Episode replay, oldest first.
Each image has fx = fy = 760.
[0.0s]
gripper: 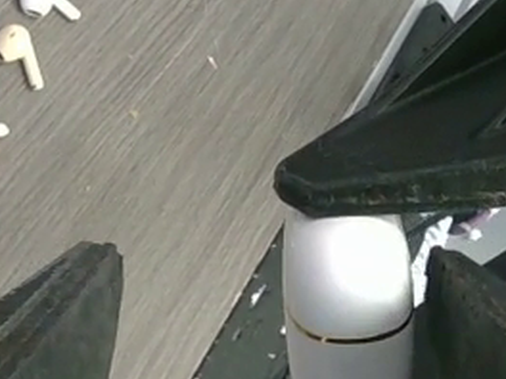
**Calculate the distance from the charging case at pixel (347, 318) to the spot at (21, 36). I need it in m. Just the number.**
0.274

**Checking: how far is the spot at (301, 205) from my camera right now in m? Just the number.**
0.129

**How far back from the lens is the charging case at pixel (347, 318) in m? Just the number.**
0.121

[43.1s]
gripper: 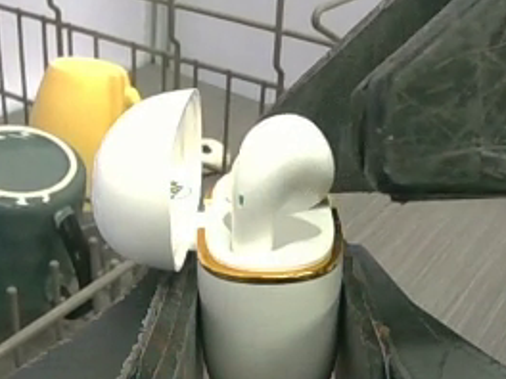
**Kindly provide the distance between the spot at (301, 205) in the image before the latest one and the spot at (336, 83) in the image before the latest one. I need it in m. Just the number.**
0.381

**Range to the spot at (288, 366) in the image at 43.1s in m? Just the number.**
0.109

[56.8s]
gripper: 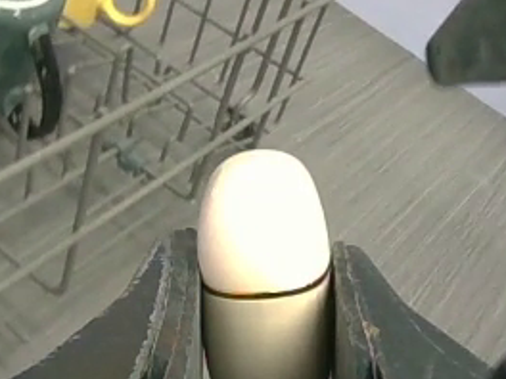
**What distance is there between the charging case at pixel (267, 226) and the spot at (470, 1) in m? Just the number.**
0.110

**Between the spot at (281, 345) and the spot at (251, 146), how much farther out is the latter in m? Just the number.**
0.454

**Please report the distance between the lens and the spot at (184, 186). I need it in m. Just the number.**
0.528

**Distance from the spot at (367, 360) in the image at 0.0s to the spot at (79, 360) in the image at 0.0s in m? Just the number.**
0.047

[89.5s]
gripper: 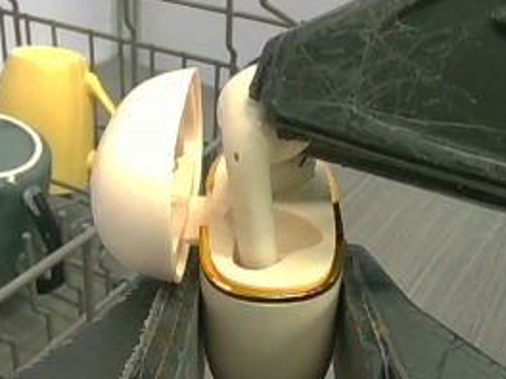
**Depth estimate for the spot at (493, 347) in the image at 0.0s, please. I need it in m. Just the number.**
0.100

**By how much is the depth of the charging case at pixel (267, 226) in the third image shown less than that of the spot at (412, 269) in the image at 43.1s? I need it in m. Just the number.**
0.502

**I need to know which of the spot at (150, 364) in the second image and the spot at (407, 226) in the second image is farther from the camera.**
spot at (407, 226) in the second image

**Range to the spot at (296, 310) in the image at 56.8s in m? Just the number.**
0.124

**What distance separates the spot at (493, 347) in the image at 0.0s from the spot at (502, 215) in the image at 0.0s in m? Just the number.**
0.523

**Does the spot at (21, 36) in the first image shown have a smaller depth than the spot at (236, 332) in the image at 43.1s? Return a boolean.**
false

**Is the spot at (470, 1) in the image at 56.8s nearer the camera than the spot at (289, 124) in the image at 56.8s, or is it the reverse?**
spot at (470, 1) in the image at 56.8s

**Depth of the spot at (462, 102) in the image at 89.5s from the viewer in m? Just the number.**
0.108

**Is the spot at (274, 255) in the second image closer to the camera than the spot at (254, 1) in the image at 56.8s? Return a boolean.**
true

